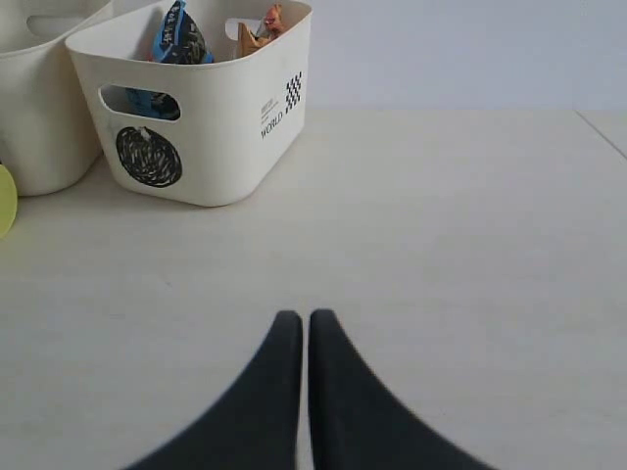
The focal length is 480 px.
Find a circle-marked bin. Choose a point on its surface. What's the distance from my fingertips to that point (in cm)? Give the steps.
Where the fingertips would meet: at (309, 342), depth ≈ 12.0 cm
Circle-marked bin: at (224, 117), depth ≈ 40.8 cm
Ahead = object depth - fingertip depth = 40.8 - 12.0 = 28.8 cm
Right of the fingertips ≈ -7.3 cm
Down from the fingertips ≈ -11.4 cm
Straight-line distance = √(ahead² + right² + down²) = √(28.8² + (-7.3)² + (-11.4)²) = 31.8 cm
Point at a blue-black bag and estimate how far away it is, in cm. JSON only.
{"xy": [178, 35], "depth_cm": 50.0}
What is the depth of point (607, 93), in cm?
64.2
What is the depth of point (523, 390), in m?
0.307
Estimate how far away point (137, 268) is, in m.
0.398
